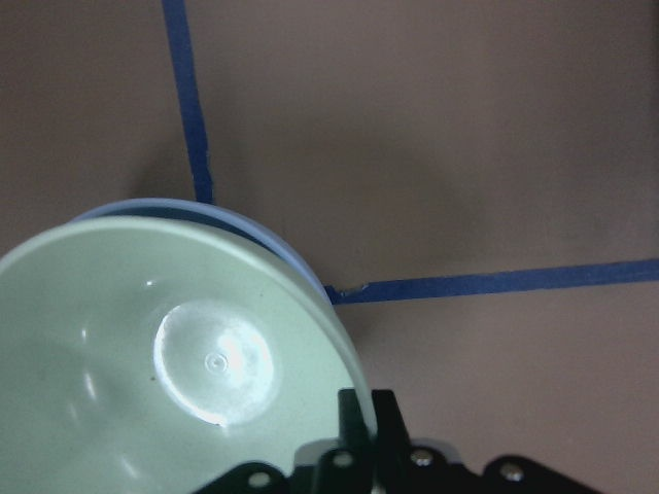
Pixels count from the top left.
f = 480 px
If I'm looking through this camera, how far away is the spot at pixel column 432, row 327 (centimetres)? 22.4
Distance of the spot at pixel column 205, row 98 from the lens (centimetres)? 21.1
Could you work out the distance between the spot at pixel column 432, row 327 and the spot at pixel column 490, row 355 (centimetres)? 3.0
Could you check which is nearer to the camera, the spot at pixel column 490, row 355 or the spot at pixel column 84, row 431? spot at pixel column 84, row 431
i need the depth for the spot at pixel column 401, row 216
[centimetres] 21.3
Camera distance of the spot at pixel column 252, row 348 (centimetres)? 20.7
